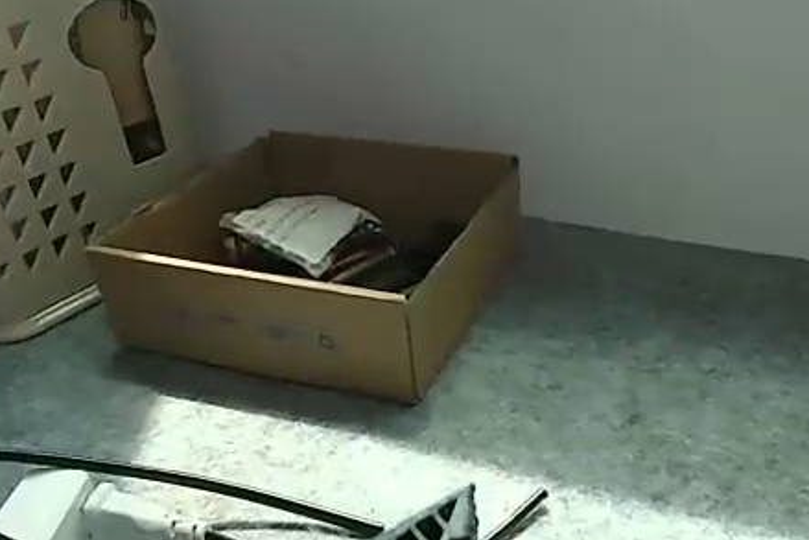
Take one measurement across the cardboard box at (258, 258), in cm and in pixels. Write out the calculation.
Real size ≈ 17.6 cm
Endpoints: (101, 243), (495, 281)
Size in the image = √((495 - 101)² + (281 - 243)²) = 396 px
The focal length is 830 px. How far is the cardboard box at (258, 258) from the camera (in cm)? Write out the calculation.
Distance from the camera = focal length × real size / size in the image = 830 × 17.6 / 396 = 36.9 cm
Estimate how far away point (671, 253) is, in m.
0.45
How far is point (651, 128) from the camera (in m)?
0.43
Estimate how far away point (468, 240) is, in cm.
36.8
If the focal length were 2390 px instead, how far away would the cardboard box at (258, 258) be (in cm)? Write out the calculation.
Distance from the camera = focal length × real size / size in the image = 2390 × 17.6 / 396 = 106.2 cm
